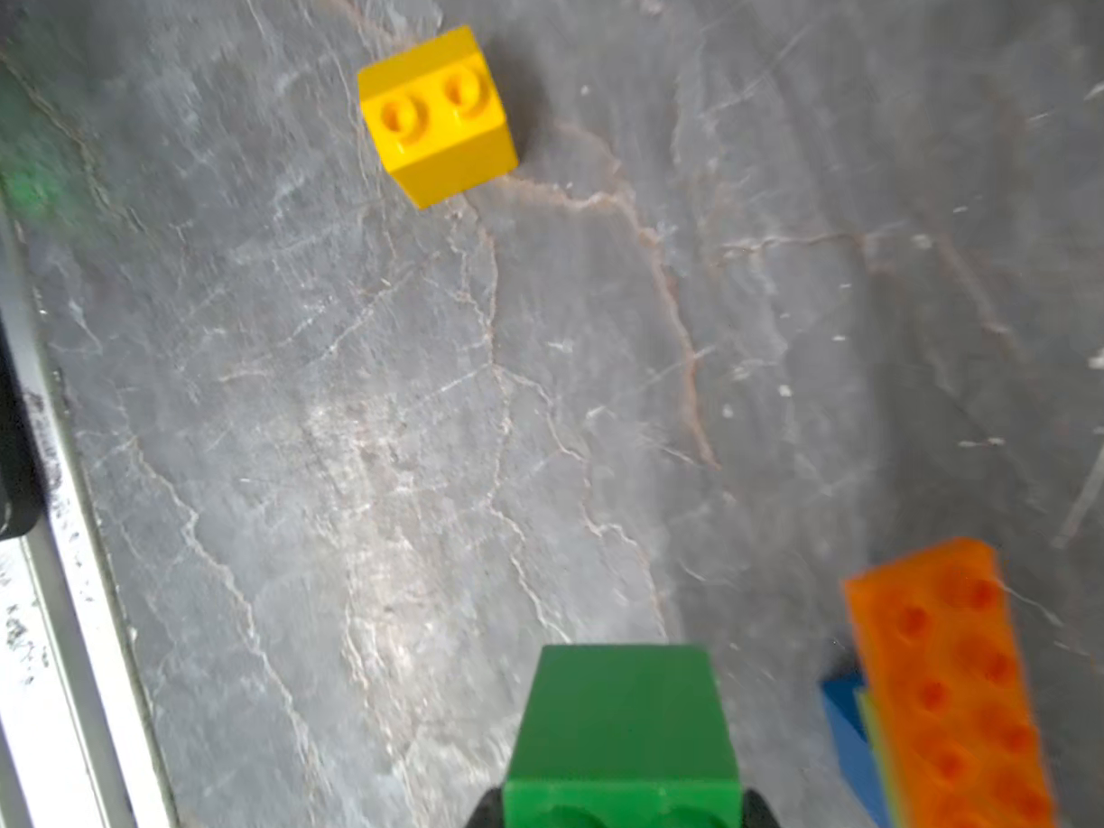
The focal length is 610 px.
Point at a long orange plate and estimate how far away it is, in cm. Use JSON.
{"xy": [962, 755], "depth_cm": 13.1}
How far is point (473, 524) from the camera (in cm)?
18.2
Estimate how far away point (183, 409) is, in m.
0.17
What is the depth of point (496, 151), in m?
0.16
